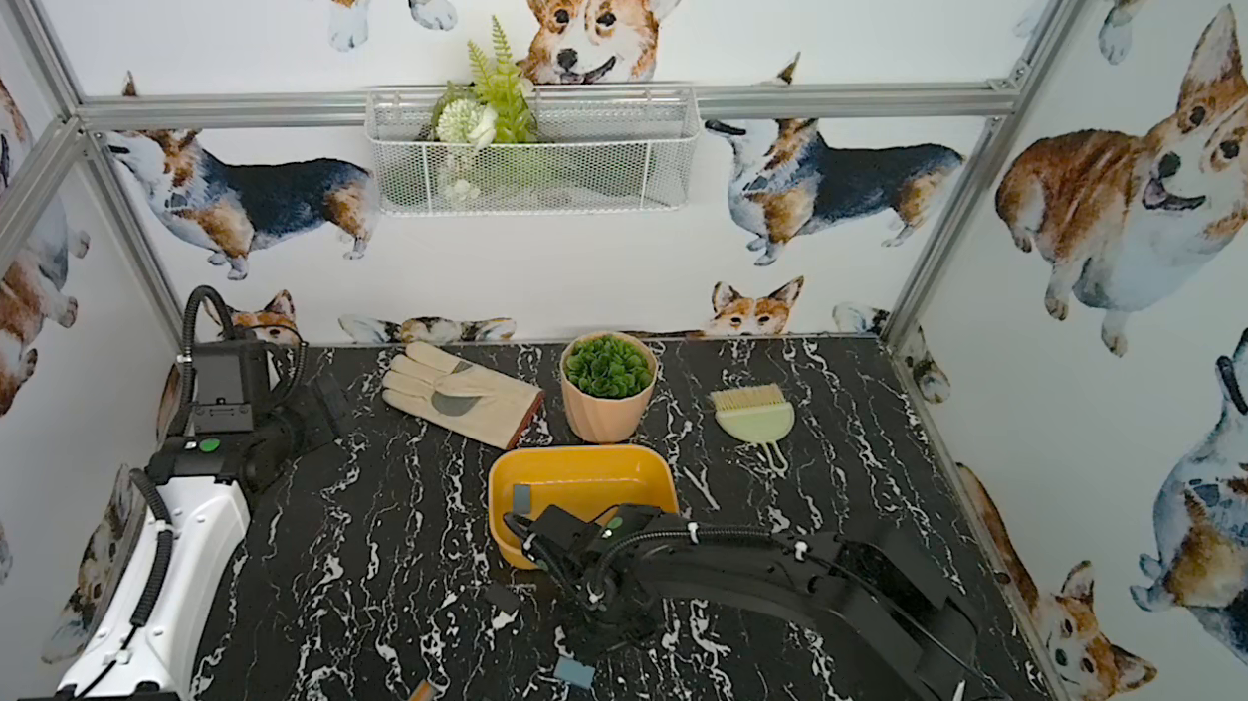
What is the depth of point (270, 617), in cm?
94.0
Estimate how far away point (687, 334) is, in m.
1.27
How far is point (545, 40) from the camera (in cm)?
90.2
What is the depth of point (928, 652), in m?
0.51
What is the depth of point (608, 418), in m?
1.05
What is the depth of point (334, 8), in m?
0.87
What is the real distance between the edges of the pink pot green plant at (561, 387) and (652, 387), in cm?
12.8
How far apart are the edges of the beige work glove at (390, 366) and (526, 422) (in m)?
0.24
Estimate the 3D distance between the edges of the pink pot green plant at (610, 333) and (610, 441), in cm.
15.6
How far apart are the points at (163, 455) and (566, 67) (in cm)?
67.3
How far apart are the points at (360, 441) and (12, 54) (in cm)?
63.1
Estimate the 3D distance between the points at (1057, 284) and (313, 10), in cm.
96.6
